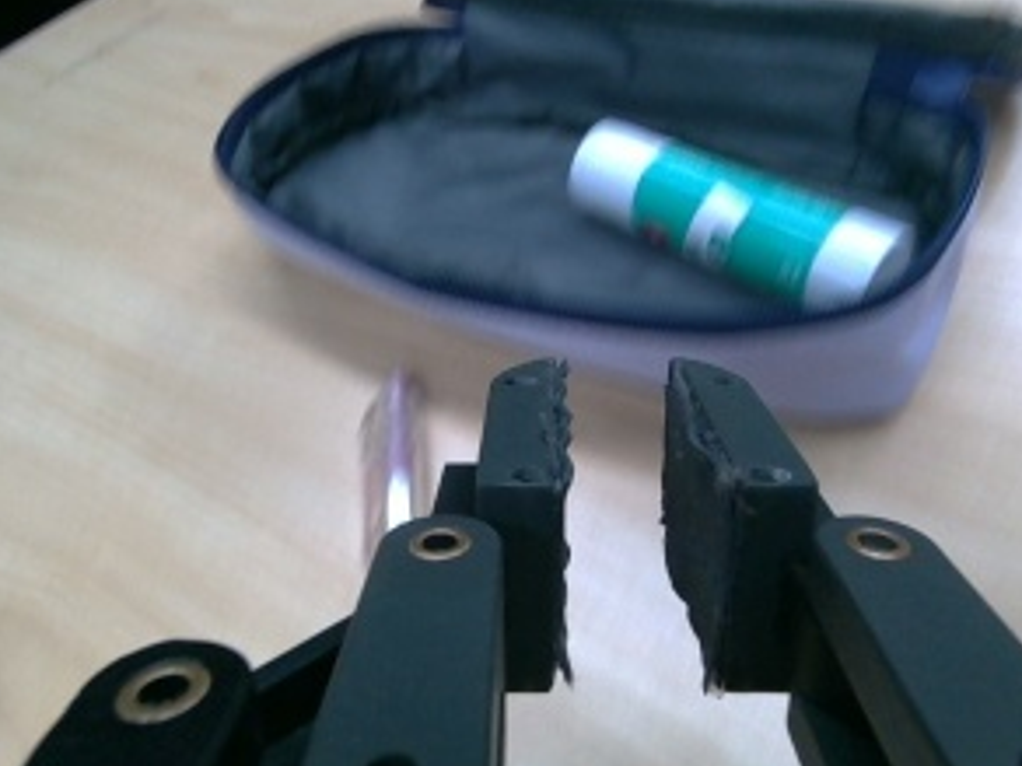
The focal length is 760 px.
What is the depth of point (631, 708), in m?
0.154
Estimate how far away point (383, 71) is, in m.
0.283
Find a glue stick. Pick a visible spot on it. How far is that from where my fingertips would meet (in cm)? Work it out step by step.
Where the fingertips would meet: at (611, 421), depth ≈ 11.2 cm
Glue stick: at (750, 215), depth ≈ 19.5 cm
Ahead = object depth − fingertip depth = 19.5 − 11.2 = 8.3 cm
Right of the fingertips ≈ 4.2 cm
Down from the fingertips ≈ -4.8 cm
Straight-line distance = √(ahead² + right² + down²) = √(8.3² + 4.2² + (-4.8)²) = 10.5 cm
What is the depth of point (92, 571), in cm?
19.8
